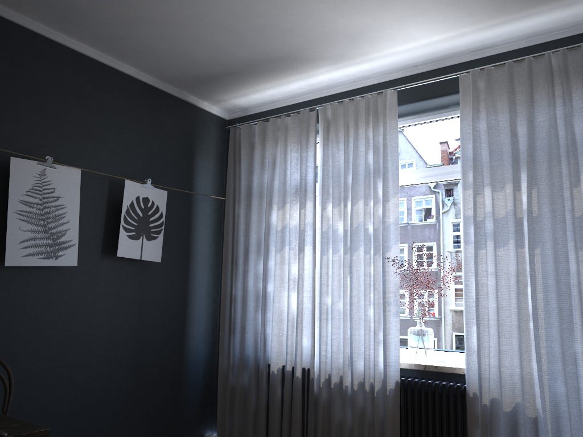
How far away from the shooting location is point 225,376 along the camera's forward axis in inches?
165

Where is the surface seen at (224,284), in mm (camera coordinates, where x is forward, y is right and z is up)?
(4336, -575, -496)

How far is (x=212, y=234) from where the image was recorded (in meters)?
4.57

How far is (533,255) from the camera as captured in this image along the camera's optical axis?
2.95m

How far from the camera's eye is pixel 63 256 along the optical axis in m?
3.27

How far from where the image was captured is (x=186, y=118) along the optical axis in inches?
173

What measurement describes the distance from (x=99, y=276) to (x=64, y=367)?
2.13ft

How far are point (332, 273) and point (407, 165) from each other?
3.45 ft

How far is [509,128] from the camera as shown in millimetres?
3178

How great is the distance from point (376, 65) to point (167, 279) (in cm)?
234

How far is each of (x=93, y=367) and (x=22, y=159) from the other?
1.47m

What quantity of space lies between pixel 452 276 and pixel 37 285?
2708 mm

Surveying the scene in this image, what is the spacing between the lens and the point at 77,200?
3.38 m

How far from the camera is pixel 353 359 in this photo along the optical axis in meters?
3.51

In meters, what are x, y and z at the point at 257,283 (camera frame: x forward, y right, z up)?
(4.15, -0.28, -0.47)

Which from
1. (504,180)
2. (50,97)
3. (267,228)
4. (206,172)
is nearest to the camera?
(504,180)

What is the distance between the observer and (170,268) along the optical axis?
414cm

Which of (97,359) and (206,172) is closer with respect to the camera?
(97,359)

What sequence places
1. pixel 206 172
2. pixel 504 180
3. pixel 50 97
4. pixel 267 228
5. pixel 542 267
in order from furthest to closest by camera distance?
1. pixel 206 172
2. pixel 267 228
3. pixel 50 97
4. pixel 504 180
5. pixel 542 267

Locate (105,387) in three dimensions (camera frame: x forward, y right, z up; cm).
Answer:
(357, -131, -114)

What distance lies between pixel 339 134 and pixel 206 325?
2.01 metres

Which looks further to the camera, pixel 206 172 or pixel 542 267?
pixel 206 172

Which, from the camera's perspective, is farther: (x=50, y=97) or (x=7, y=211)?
(x=50, y=97)
